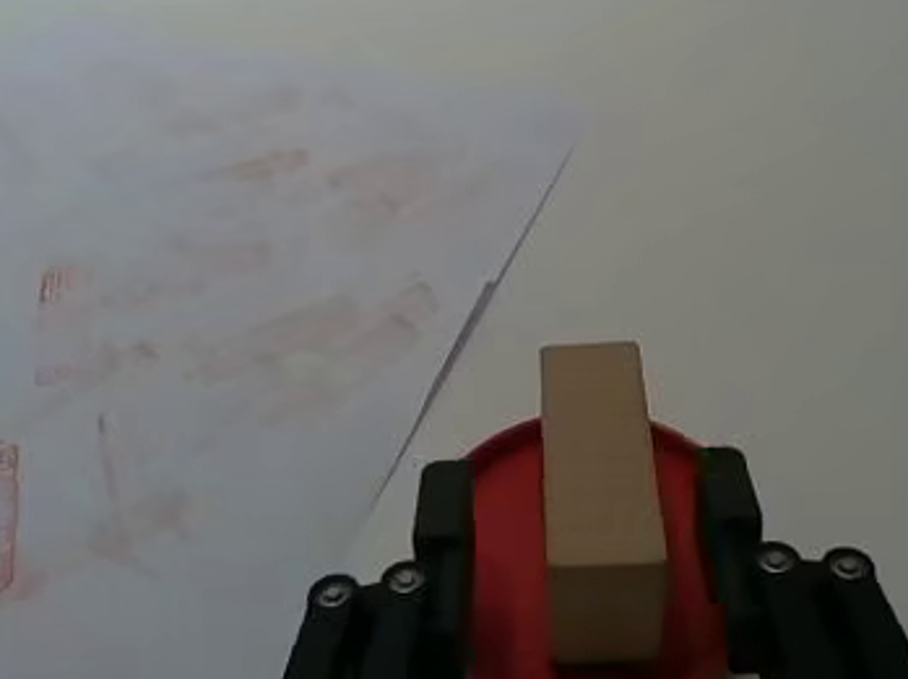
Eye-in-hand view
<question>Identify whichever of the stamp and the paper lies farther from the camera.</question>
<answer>the paper</answer>
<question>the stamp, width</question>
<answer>0.018 m</answer>
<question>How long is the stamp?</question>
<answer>0.051 m</answer>
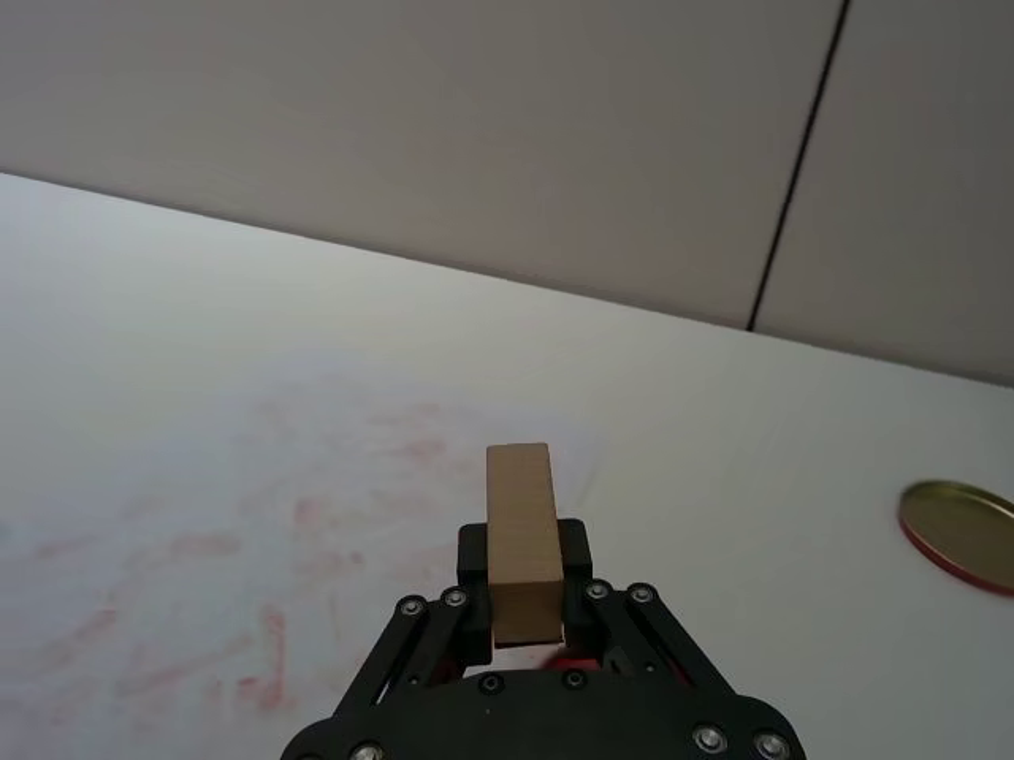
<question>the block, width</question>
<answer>0.019 m</answer>
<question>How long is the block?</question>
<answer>0.054 m</answer>
